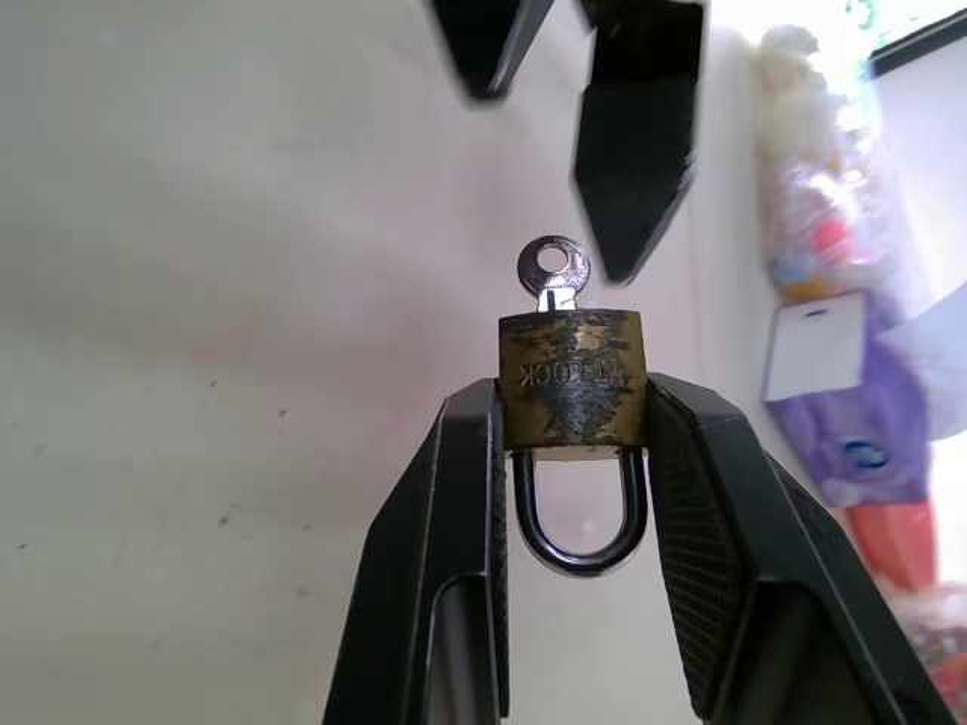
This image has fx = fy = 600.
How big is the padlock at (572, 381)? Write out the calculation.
Physical size ≈ 5.8 cm
Endpoints: (572, 240), (572, 574)
Size in the image = 574 - 240 = 334 px
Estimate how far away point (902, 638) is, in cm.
5.3
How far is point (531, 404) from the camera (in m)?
0.091
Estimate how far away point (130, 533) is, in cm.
11.8
